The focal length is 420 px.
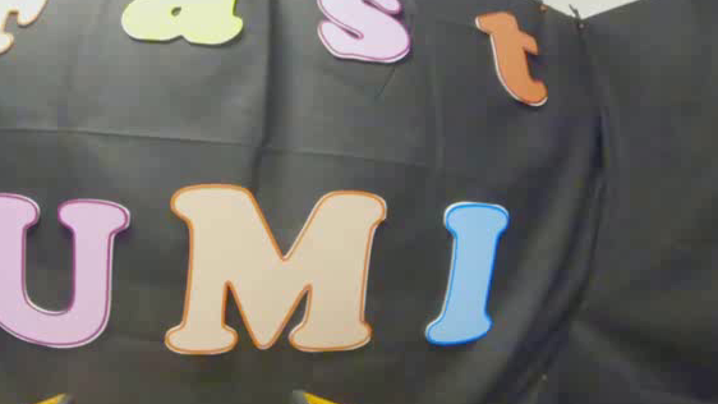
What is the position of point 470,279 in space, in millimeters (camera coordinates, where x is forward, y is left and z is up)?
(809, -233, -164)

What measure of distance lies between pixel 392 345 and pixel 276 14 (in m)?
0.751

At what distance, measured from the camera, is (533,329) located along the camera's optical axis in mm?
875

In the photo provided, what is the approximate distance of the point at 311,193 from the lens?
2.328 ft

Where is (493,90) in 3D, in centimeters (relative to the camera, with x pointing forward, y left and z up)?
(89.7, -32.9, 28.3)

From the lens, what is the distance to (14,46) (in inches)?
22.24

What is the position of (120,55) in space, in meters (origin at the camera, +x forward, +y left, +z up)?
(0.638, 0.407, 0.325)

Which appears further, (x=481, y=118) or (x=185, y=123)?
(x=481, y=118)

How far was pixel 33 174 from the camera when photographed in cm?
55.1

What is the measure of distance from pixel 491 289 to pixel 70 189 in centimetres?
82.7

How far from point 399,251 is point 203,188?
0.365 metres

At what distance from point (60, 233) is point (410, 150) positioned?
650 millimetres

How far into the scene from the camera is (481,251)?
2.701ft

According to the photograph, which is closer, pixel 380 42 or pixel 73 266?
pixel 73 266

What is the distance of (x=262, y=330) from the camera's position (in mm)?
646

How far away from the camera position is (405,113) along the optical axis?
2.631 ft

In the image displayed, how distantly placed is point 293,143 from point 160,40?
33.9 cm

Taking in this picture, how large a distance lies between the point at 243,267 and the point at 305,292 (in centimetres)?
11.6

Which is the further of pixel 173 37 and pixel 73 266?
pixel 173 37

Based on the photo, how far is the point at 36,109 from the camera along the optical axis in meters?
0.567

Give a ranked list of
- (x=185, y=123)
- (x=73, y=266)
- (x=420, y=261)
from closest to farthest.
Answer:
(x=73, y=266), (x=185, y=123), (x=420, y=261)

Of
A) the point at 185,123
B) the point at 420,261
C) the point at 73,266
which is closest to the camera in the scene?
the point at 73,266

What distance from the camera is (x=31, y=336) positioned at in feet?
1.667
